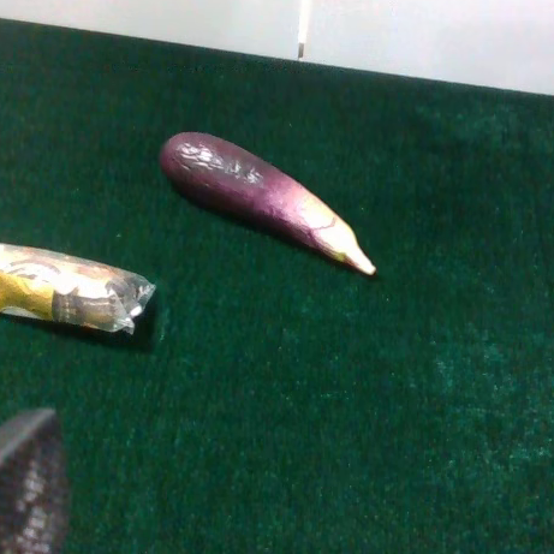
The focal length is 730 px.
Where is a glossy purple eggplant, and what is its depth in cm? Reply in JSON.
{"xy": [260, 197], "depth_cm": 49.5}
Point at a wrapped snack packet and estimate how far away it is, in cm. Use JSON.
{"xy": [39, 286], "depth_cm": 42.6}
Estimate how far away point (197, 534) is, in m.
0.373
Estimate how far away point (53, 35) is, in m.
0.647
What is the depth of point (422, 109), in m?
0.639
